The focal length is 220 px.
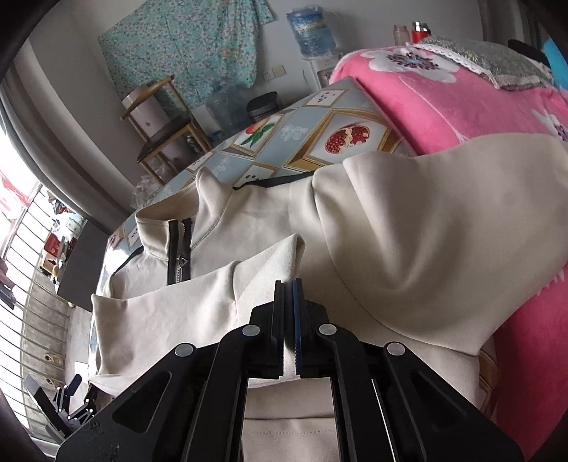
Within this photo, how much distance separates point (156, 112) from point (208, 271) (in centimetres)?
154.8

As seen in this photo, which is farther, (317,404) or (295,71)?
(295,71)

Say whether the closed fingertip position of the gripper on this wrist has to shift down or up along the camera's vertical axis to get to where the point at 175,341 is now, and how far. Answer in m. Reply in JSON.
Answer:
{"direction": "down", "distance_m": 0.065}

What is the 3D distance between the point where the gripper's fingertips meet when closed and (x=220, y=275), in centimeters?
7.0

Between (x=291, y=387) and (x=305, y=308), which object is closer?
(x=305, y=308)

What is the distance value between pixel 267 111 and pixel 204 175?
1282mm

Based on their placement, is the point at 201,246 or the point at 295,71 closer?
the point at 201,246

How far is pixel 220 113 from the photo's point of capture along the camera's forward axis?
1.35m

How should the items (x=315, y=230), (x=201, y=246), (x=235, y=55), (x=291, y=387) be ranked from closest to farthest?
1. (x=291, y=387)
2. (x=315, y=230)
3. (x=201, y=246)
4. (x=235, y=55)

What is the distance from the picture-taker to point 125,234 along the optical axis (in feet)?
1.17

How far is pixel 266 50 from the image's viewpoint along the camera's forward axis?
1.13 meters

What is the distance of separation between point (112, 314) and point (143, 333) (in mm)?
65

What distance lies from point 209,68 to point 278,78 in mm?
513

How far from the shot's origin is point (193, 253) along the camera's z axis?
21.1cm

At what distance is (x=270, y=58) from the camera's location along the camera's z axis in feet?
3.90

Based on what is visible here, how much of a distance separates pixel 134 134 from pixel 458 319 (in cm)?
184.4

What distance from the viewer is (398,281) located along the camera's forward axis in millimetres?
116

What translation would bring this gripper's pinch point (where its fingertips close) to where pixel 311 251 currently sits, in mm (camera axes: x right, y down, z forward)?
(15, -24, 20)

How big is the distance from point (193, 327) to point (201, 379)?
130 millimetres

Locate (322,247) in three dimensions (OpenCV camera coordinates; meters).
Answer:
(0.023, 0.010, 0.148)

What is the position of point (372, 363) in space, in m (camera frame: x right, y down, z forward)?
(0.029, 0.044, 0.061)

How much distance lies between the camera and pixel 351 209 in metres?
0.15

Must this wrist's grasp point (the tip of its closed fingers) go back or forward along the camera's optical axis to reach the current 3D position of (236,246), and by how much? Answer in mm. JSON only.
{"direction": "forward", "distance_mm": 67}

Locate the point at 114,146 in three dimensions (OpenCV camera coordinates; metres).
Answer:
(-1.174, -0.588, 1.037)

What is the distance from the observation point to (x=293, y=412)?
0.10 meters

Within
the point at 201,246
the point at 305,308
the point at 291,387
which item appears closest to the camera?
the point at 305,308

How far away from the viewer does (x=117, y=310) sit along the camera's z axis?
19.9 centimetres
